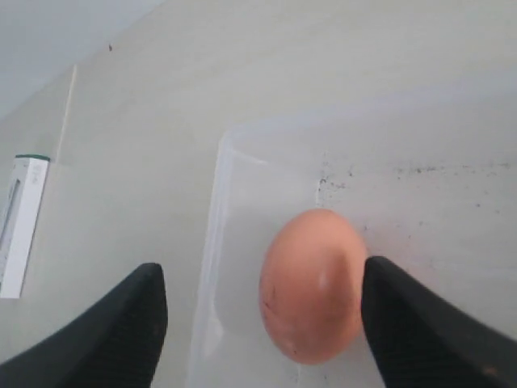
Question: How far in front of the end effector tip, along its axis, is the brown egg at x=313, y=270 in cm?
Answer: 1.8

Question: Which direction, left or right, aligns the end effector with the brown egg at x=313, y=270?
Answer: right

